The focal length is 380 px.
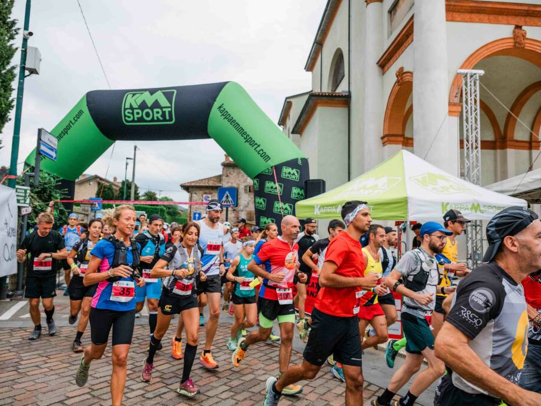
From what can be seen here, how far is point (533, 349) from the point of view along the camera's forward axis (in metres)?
3.03

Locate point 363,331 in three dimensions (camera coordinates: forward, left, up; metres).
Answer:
(5.49, -1.35, -1.87)

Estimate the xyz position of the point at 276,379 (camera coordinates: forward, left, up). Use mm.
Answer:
(3772, -59, -1770)

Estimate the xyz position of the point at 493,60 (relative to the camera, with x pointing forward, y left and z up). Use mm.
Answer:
(12930, -7600, 4835)

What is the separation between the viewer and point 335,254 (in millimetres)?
3424

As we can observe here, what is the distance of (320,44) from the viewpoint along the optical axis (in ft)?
81.6

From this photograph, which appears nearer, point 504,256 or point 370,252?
point 504,256

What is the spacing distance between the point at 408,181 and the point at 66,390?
5.89 meters

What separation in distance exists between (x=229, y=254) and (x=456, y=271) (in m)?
5.37

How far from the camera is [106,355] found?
18.4 feet

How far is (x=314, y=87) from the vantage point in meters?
27.4

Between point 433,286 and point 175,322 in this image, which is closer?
point 433,286

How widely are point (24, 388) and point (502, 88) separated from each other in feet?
56.4

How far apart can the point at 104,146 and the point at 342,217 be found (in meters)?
11.0

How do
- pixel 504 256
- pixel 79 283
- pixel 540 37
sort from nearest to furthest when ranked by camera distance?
pixel 504 256
pixel 79 283
pixel 540 37

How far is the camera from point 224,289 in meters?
9.90

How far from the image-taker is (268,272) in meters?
4.91

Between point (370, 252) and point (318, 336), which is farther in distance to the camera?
point (370, 252)

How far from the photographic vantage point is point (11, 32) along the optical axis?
54.4 feet

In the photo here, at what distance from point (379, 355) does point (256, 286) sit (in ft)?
8.54

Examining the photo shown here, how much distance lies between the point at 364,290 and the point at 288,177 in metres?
6.30

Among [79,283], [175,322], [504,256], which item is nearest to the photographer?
[504,256]

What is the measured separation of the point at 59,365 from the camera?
5.09 m
